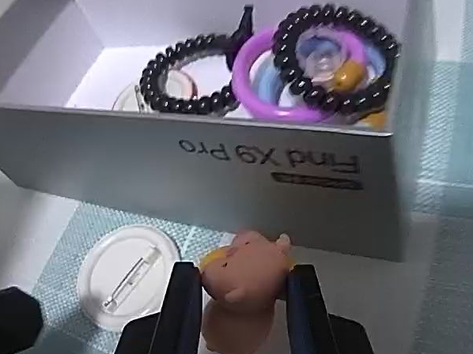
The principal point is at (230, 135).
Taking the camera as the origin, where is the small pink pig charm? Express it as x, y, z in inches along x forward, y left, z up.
4.6, 0.0, -1.2
